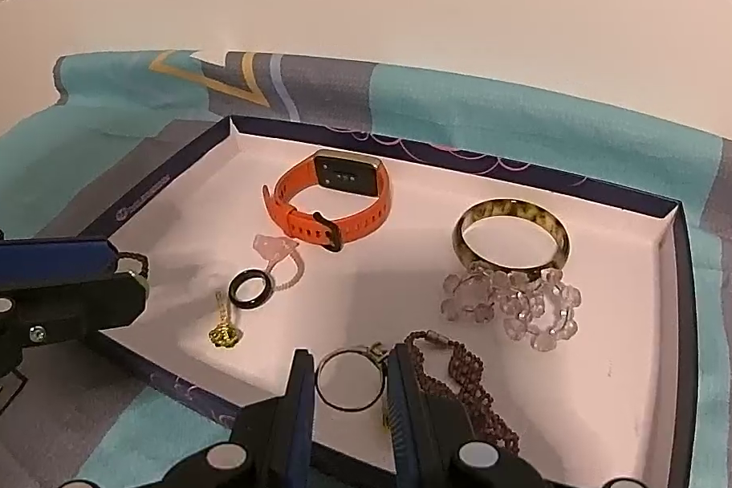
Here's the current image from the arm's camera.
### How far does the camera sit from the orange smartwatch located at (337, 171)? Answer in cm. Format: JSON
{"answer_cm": 29.1}

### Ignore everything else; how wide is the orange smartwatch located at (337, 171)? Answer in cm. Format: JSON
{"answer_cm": 6.9}

